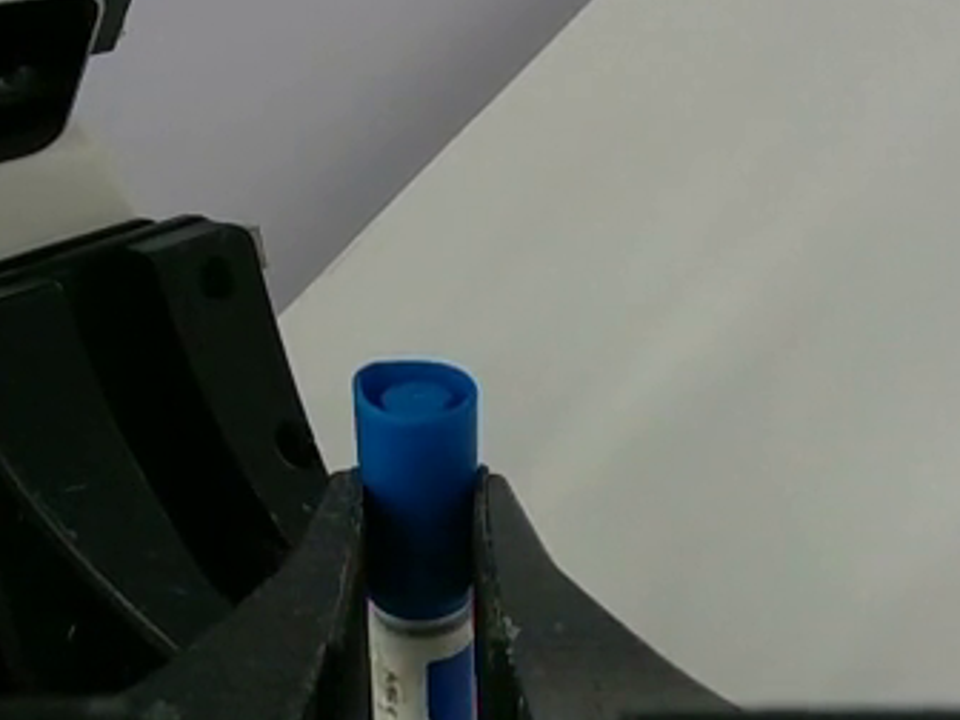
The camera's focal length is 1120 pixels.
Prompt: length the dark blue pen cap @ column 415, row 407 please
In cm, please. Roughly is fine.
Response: approx. 3 cm

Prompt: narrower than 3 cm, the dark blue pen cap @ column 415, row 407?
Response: yep

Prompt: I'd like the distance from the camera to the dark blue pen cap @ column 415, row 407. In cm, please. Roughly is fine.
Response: approx. 13 cm

